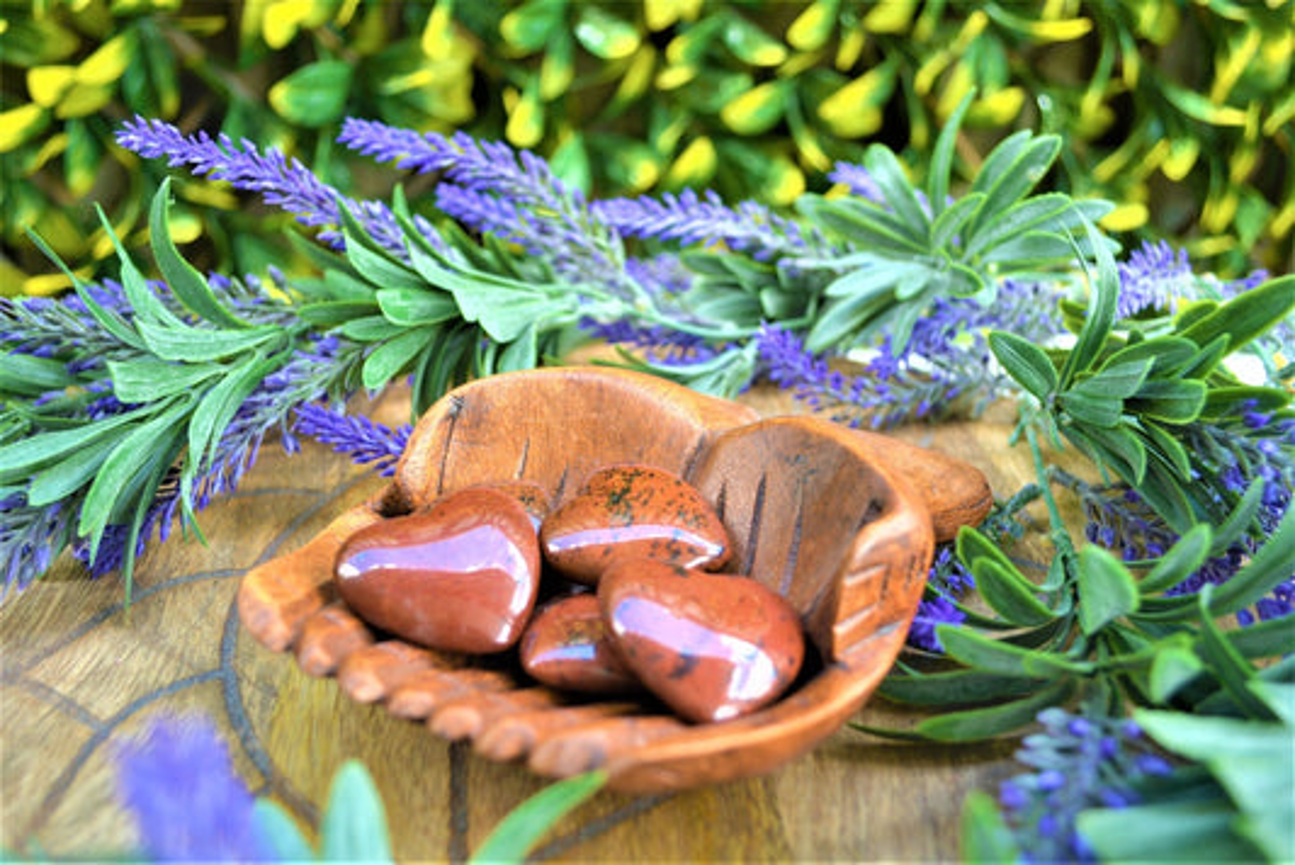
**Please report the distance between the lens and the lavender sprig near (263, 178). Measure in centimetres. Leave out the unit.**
32.8

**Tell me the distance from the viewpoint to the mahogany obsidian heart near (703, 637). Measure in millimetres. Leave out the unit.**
236

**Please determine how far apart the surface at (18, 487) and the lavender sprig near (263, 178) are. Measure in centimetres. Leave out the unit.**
8.5

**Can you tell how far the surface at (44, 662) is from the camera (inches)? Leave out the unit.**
11.2

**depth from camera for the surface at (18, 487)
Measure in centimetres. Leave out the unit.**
29.5

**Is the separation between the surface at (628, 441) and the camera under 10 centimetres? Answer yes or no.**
no

